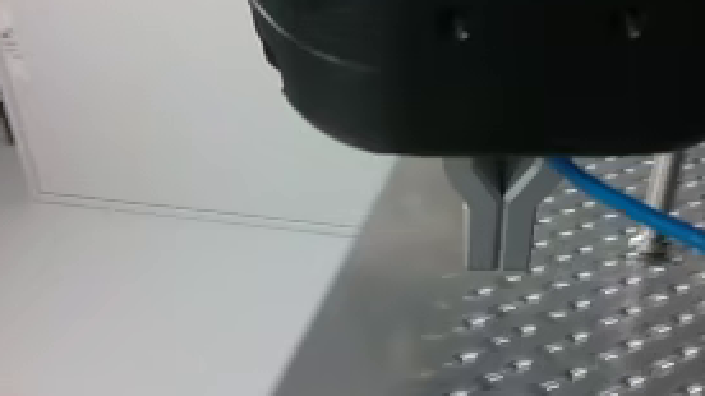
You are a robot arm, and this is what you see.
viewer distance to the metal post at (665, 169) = 325 mm
